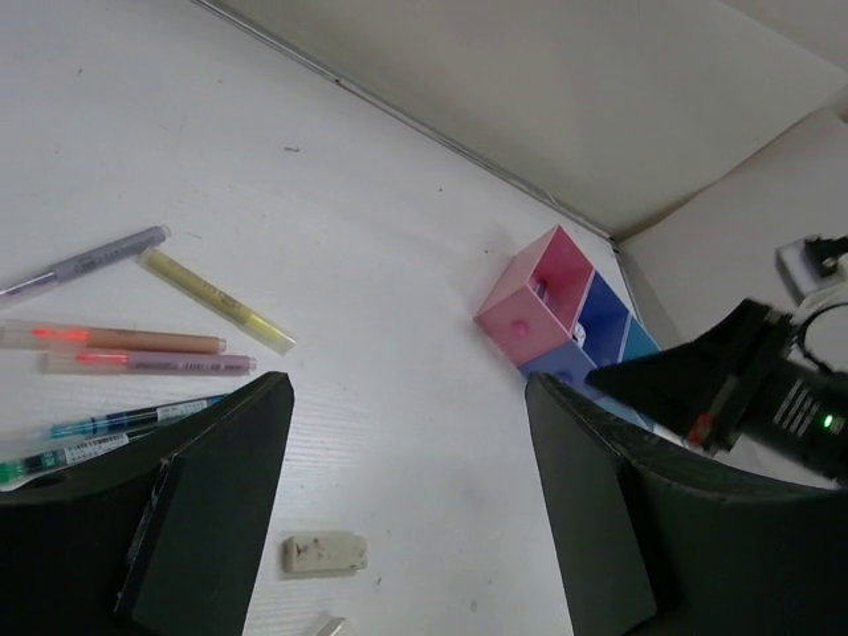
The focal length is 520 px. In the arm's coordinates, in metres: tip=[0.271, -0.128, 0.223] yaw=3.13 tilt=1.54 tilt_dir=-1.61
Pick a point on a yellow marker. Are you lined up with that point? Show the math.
Yellow marker: pixel (263, 330)
Where the gripper would land if lowered straight down: (171, 538)
Offset right in the image ≈ 0.021 m
Offset up in the image ≈ 0.146 m
Image right, in the arm's axes = (cos(yaw), sin(yaw)) = (cos(3.13), sin(3.13)) = (-1.000, 0.012)
Image up, in the arm's axes = (-sin(yaw), cos(yaw)) = (-0.012, -1.000)
Move = offset right · image right + offset up · image up = 0.021 · (-1.000, 0.012) + 0.146 · (-0.012, -1.000) = (-0.023, -0.146) m
New position = tip + move = (0.271, -0.128) + (-0.023, -0.146) = (0.248, -0.274) m
Distance to move = √((-0.023)² + (-0.146)²) = 0.148 m
Lined up (within 0.02 m)? 0.148 ≥ 0.02, so no
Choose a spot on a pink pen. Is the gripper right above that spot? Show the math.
Pink pen: pixel (89, 361)
Where the gripper would land if lowered straight down: (171, 538)
Offset right in the image ≈ -0.072 m
Offset up in the image ≈ 0.082 m
Image right, in the arm's axes = (cos(yaw), sin(yaw)) = (cos(3.13), sin(3.13)) = (-1.000, 0.012)
Image up, in the arm's axes = (-sin(yaw), cos(yaw)) = (-0.012, -1.000)
Move = offset right · image right + offset up · image up = -0.072 · (-1.000, 0.012) + 0.082 · (-0.012, -1.000) = (0.071, -0.083) m
New position = tip + move = (0.271, -0.128) + (0.071, -0.083) = (0.342, -0.211) m
Distance to move = √(0.071² + (-0.083)²) = 0.109 m
Lined up (within 0.02 m)? 0.109 ≥ 0.02, so no
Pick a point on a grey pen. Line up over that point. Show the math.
Grey pen: pixel (72, 268)
Where the gripper would land if lowered straight down: (171, 538)
Offset right in the image ≈ -0.100 m
Offset up in the image ≈ 0.135 m
Image right, in the arm's axes = (cos(yaw), sin(yaw)) = (cos(3.13), sin(3.13)) = (-1.000, 0.012)
Image up, in the arm's axes = (-sin(yaw), cos(yaw)) = (-0.012, -1.000)
Move = offset right · image right + offset up · image up = -0.100 · (-1.000, 0.012) + 0.135 · (-0.012, -1.000) = (0.098, -0.136) m
New position = tip + move = (0.271, -0.128) + (0.098, -0.136) = (0.369, -0.264) m
Distance to move = √(0.098² + (-0.136)²) = 0.168 m
Lined up to begin with (within 0.02 m)? 0.168 ≥ 0.02, so no
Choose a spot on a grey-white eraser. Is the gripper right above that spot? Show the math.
Grey-white eraser: pixel (325, 550)
Where the gripper would land if lowered straight down: (171, 538)
Offset right in the image ≈ 0.091 m
Offset up in the image ≈ 0.005 m (measured parallel to the ground, though from here the point appears below the landing spot)
Image right, in the arm's axes = (cos(yaw), sin(yaw)) = (cos(3.13), sin(3.13)) = (-1.000, 0.012)
Image up, in the arm's axes = (-sin(yaw), cos(yaw)) = (-0.012, -1.000)
Move = offset right · image right + offset up · image up = 0.091 · (-1.000, 0.012) + 0.005 · (-0.012, -1.000) = (-0.091, -0.004) m
New position = tip + move = (0.271, -0.128) + (-0.091, -0.004) = (0.180, -0.132) m
Distance to move = √((-0.091)² + (-0.004)²) = 0.091 m
Lined up (within 0.02 m)? 0.091 ≥ 0.02, so no
